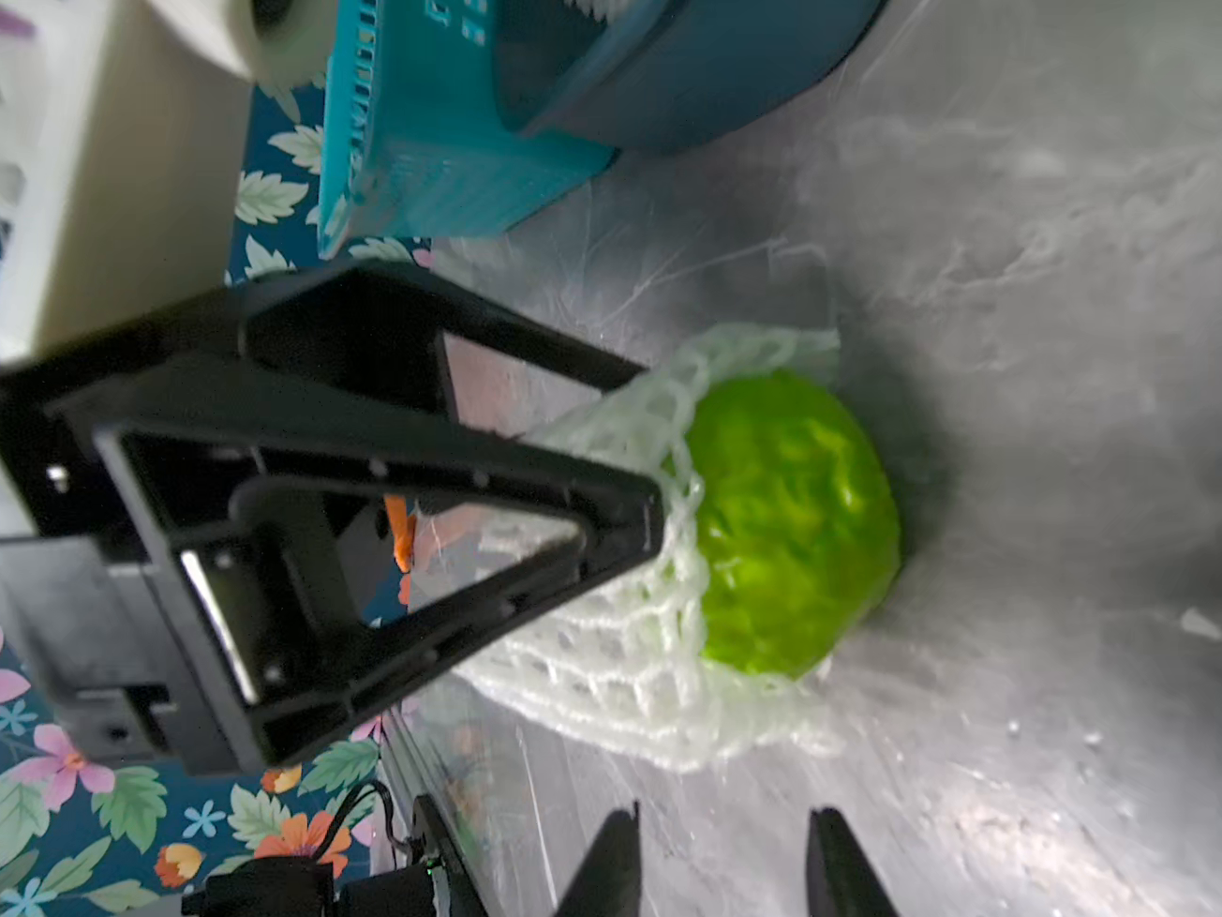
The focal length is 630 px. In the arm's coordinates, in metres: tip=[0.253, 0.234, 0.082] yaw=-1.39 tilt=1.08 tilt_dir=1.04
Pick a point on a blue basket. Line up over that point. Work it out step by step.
Blue basket: at (428, 168)
Going straight down, the gripper lands at: (993, 768)
Gap right in the image ≈ -0.189 m
Gap up in the image ≈ 0.201 m
Image right, in the arm's axes = (cos(yaw), sin(yaw)) = (cos(-1.39), sin(-1.39)) = (0.180, -0.984)
Image up, in the arm's axes = (-sin(yaw), cos(yaw)) = (0.984, 0.180)
Move = gap right · image right + gap up · image up = -0.189 · (0.180, -0.984) + 0.201 · (0.984, 0.180) = (0.164, 0.222) m
Goal = tip + move = (0.253, 0.234) + (0.164, 0.222) = (0.417, 0.456) m
Length of the move = √(0.164² + 0.222²) = 0.276 m
Lined up before the move (within 0.02 m)? 0.276 ≥ 0.02, so no
